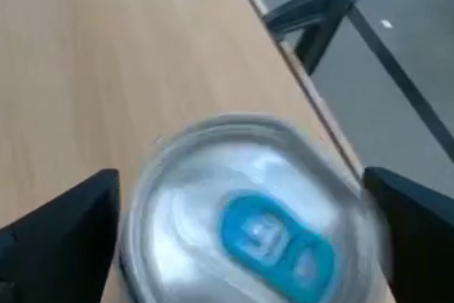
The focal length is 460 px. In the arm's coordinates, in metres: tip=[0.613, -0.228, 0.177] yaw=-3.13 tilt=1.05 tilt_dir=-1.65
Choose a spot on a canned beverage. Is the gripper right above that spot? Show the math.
Canned beverage: at (252, 252)
Where the gripper would land: (247, 183)
Error right in the image ~ -0.002 m
Error up in the image ~ -0.020 m
Image right, in the arm's axes = (cos(yaw), sin(yaw)) = (cos(-3.13), sin(-3.13)) = (-1.000, -0.012)
Image up, in the arm's axes = (-sin(yaw), cos(yaw)) = (0.012, -1.000)
Move = error right * image right + error up * image up = -0.002 * (-1.000, -0.012) + (-0.020) * (0.012, -1.000) = (0.002, 0.020) m
New position = tip + move = (0.613, -0.228) + (0.002, 0.020) = (0.615, -0.208) m
Distance to move = sqrt(0.002**2 + 0.020**2) = 0.02010 m
Lined up (within 0.02 m)? 0.02010 >= 0.02, so no
